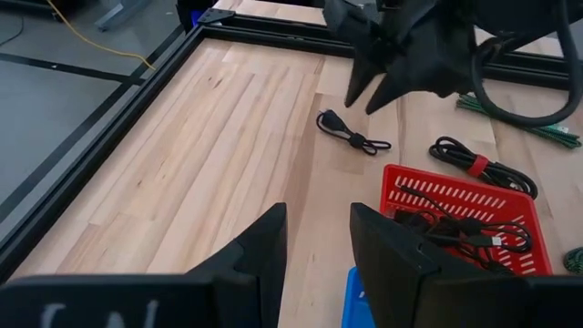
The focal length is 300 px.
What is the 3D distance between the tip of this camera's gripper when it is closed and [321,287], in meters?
0.218

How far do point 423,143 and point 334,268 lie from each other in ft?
0.757

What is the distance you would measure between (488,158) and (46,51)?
9.033ft

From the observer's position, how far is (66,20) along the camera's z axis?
228.7 centimetres

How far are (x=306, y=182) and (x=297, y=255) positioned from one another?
0.319ft

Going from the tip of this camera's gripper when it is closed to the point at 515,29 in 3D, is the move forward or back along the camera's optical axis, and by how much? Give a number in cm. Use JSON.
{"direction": "forward", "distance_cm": 9.9}

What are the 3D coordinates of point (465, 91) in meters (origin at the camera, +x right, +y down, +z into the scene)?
(0.159, -0.070, 0.272)

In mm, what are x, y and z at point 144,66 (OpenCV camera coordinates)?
(-1017, -680, 1991)

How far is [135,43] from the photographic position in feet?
7.141

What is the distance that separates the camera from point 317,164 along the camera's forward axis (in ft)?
1.307

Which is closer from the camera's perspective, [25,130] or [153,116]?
[153,116]

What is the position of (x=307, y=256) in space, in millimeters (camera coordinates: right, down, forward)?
(15, 97, 320)

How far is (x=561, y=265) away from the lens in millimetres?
318

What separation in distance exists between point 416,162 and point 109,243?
1.284 ft

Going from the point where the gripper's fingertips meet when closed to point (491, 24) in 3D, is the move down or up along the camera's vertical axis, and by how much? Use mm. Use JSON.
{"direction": "up", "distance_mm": 123}

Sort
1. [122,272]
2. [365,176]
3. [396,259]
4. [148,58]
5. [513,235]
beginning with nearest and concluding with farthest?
[396,259] < [513,235] < [122,272] < [365,176] < [148,58]

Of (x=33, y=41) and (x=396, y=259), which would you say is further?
(x=33, y=41)

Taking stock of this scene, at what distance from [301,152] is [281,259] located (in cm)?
32.8

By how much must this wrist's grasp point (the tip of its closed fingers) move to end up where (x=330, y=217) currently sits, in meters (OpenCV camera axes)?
(0.033, 0.040, 0.240)

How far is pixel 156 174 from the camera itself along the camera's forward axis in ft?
1.255

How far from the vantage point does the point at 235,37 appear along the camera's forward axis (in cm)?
58.3

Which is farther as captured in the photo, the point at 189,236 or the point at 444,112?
the point at 444,112

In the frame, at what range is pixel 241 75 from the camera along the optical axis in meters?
0.518

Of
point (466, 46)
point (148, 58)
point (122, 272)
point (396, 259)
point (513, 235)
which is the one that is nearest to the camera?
point (396, 259)

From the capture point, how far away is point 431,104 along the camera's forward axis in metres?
0.479

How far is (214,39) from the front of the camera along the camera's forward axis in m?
0.590

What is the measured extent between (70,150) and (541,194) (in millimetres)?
1854
